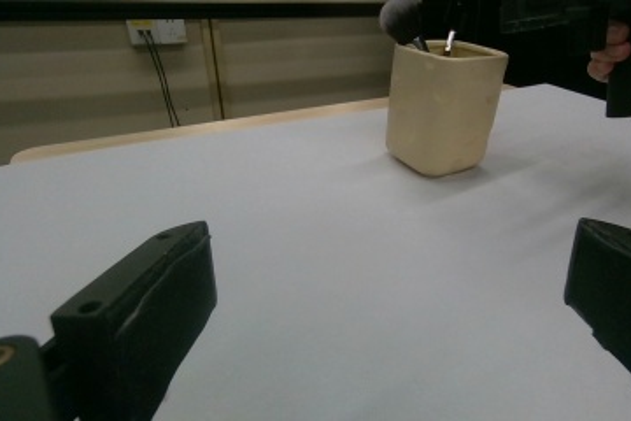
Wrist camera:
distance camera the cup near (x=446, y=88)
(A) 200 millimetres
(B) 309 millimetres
B
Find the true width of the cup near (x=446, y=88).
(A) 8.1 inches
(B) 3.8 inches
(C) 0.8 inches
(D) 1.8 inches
B
